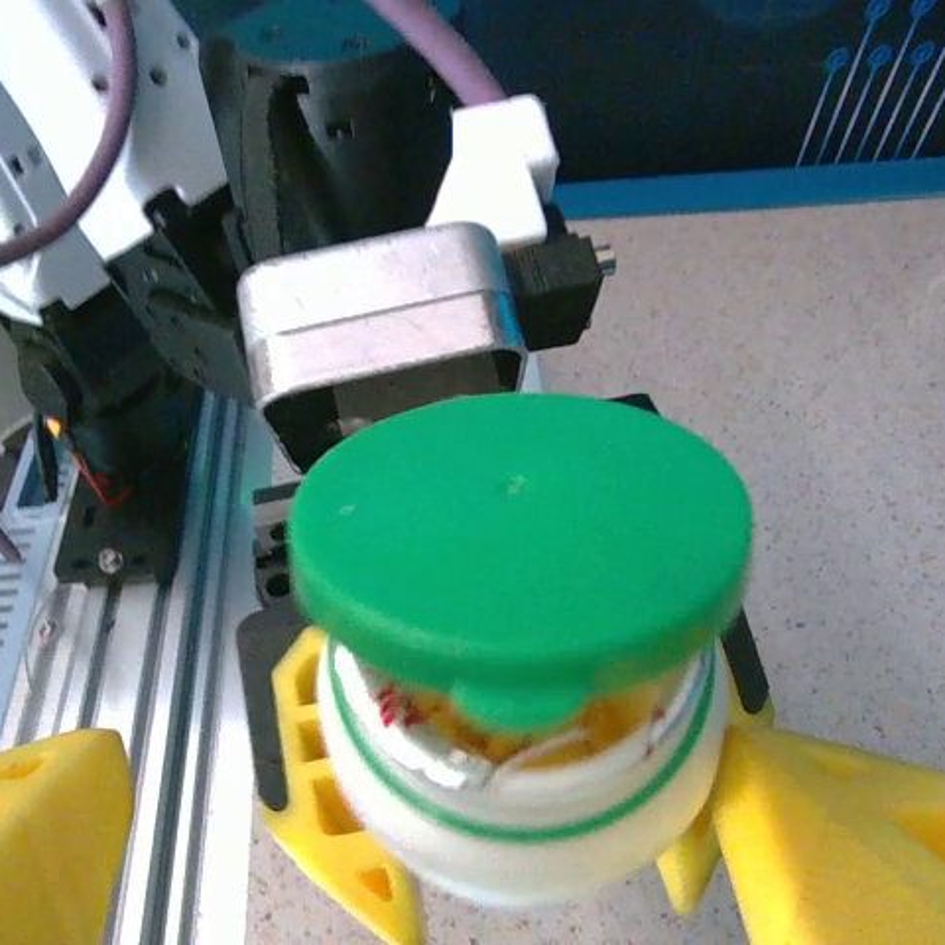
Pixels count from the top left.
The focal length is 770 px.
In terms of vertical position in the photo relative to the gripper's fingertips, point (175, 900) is further down.
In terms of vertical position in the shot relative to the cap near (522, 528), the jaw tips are further down.
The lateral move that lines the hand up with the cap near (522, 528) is 0.8 centimetres to the right.
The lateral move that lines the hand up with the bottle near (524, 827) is 1.0 centimetres to the right.
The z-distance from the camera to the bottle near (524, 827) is 7.4 centimetres.
